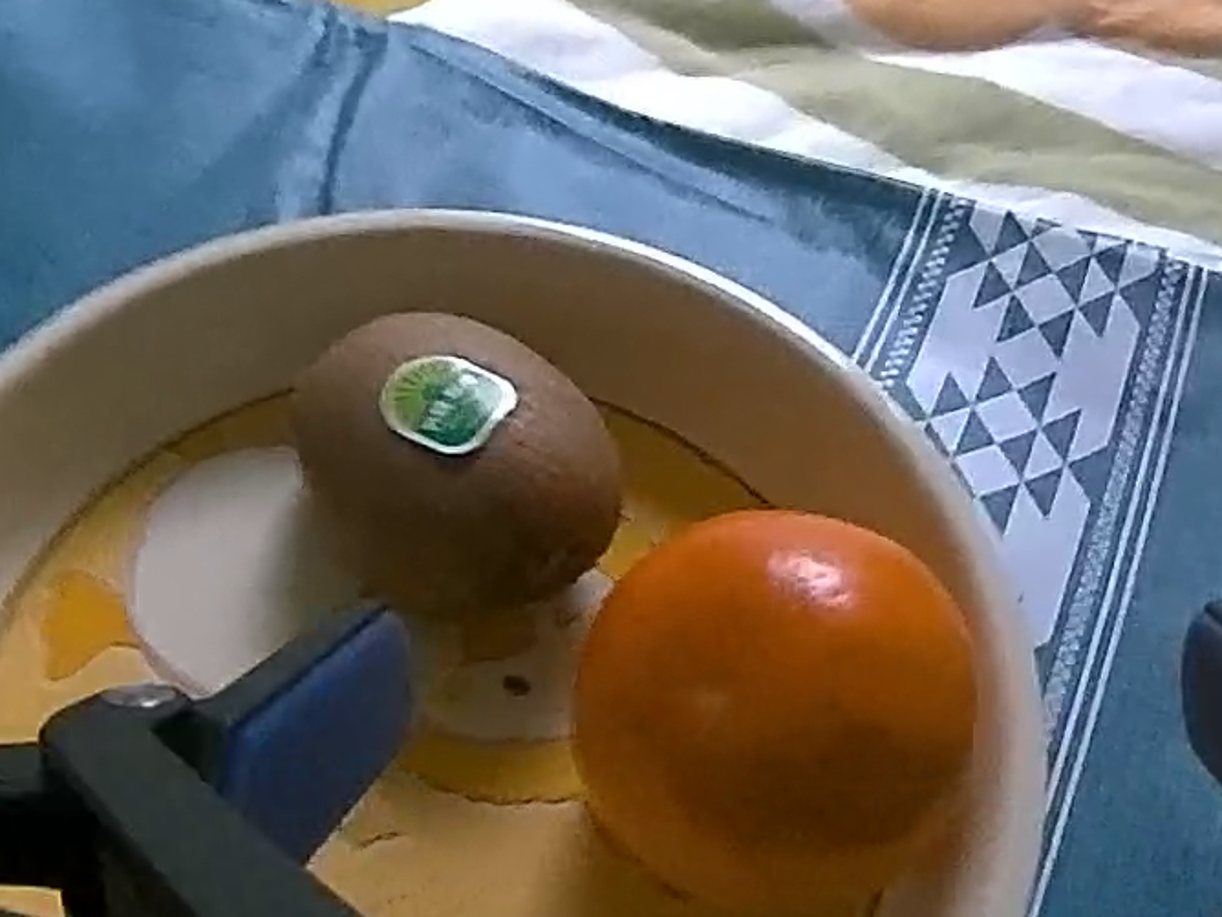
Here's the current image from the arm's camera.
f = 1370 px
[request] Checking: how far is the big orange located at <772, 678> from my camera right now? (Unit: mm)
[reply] Around 178 mm.
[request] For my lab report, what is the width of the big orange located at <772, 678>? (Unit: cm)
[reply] About 5.8 cm, judging by the image.
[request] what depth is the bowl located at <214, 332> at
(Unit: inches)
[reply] Around 9.7 in.
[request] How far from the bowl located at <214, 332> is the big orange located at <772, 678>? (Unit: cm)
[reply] It comes to 13.5 cm.
